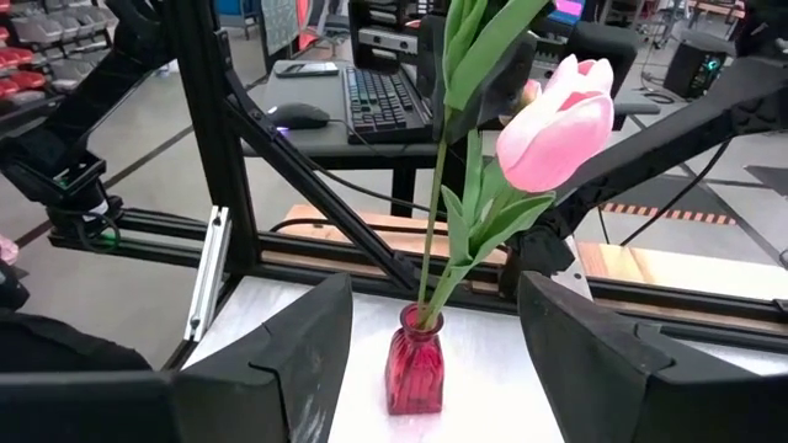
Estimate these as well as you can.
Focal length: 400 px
Suppose the photo fades out column by column, beginning on the left. Is the pink bloom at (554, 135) gone before the middle of the picture?
Answer:
no
Seen from behind a backlit sign showing this photo, does the pink bloom appear to the left or right of the red vase?
Answer:
left
